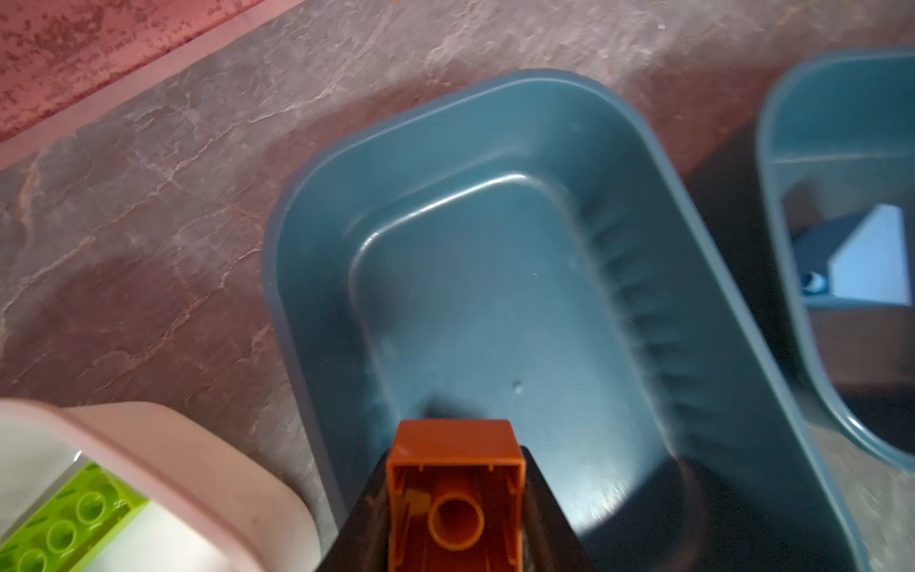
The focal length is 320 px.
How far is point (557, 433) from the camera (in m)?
0.17
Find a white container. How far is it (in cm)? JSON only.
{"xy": [249, 519], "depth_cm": 12.1}
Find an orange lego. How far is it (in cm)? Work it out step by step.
Position in the image: (455, 461)
Edges: (389, 495), (523, 495)
Size in pixels = 523 - 389 = 134 px
Real size ~ 3.2 cm
Distance = focal length * real size / size in pixels = 320 * 3.2 / 134 = 7.6 cm
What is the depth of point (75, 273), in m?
0.18
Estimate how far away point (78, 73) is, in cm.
20.1
